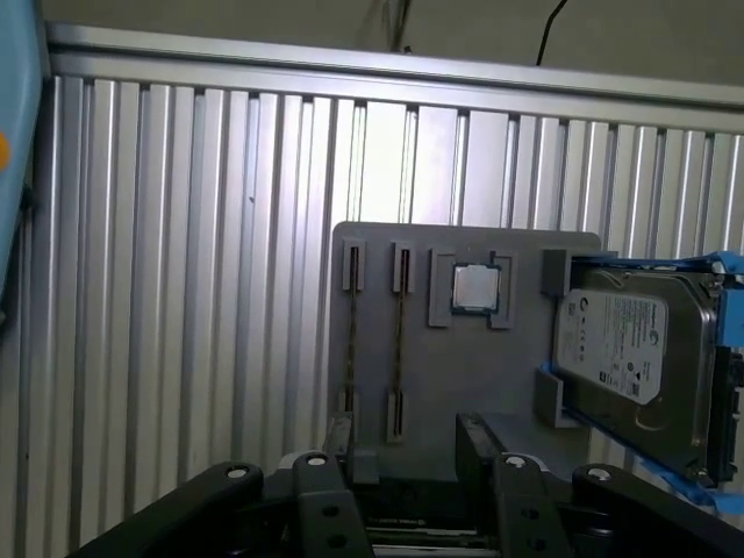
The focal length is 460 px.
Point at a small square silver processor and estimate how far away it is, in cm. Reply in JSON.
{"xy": [477, 281], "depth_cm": 33.5}
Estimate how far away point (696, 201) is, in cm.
36.0
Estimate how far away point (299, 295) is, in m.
0.348
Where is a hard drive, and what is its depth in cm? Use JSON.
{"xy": [644, 365], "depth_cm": 24.8}
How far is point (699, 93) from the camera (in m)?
0.353
